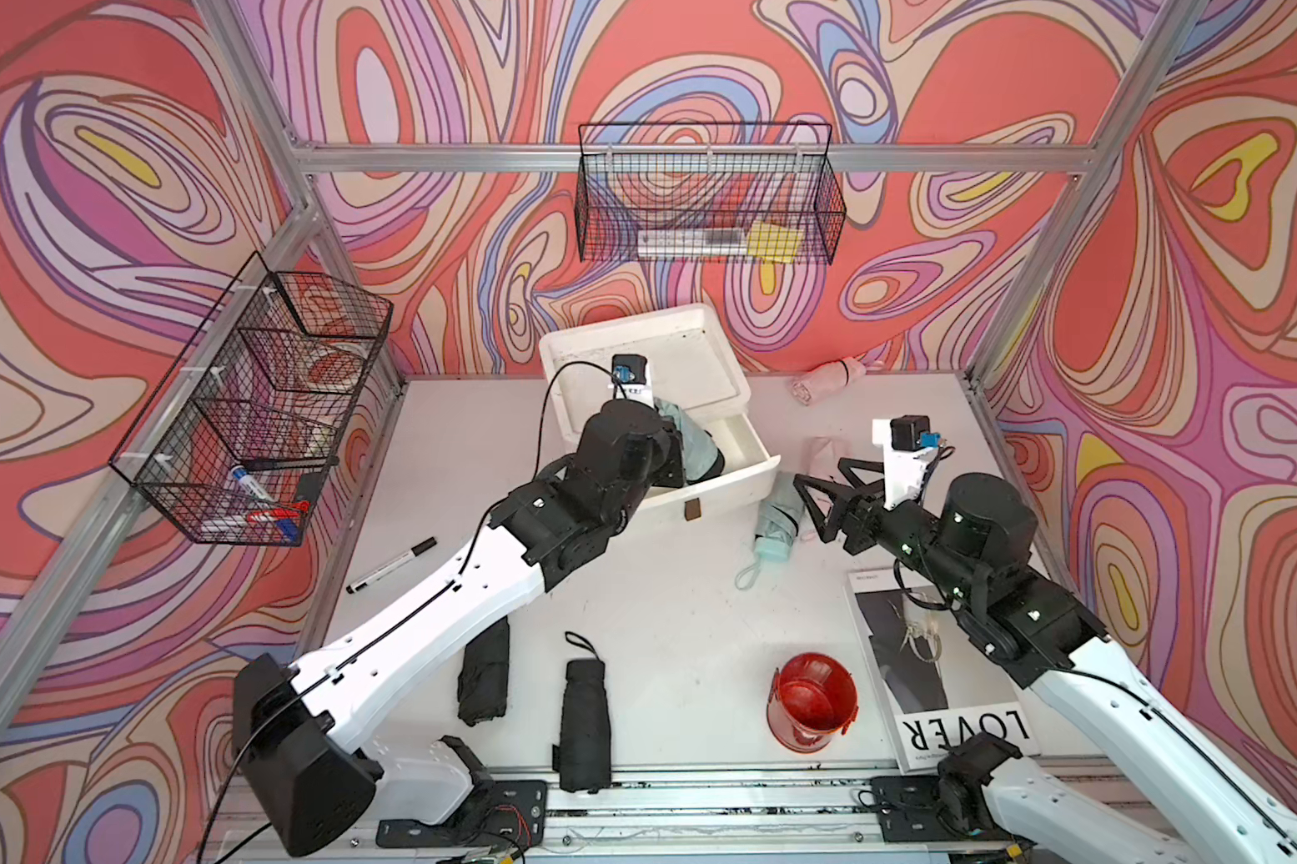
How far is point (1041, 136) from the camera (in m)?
0.911
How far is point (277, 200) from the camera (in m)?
0.903
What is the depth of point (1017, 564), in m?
0.530
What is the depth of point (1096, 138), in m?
0.895
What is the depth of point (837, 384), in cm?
117.8
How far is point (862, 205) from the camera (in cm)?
99.4
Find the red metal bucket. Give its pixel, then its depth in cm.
(814, 698), 82.4 cm
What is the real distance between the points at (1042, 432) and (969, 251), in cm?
34.1
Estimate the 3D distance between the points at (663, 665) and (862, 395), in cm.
65.9
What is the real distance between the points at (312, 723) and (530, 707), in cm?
47.2
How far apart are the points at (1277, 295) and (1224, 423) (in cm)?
14.9
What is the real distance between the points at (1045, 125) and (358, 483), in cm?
126.8
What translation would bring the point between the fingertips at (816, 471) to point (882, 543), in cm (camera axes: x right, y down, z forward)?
4.5, 6.8, -8.5
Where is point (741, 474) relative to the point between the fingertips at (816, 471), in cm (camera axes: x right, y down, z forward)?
-7.3, 1.1, 10.7
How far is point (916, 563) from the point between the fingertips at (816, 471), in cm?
15.0
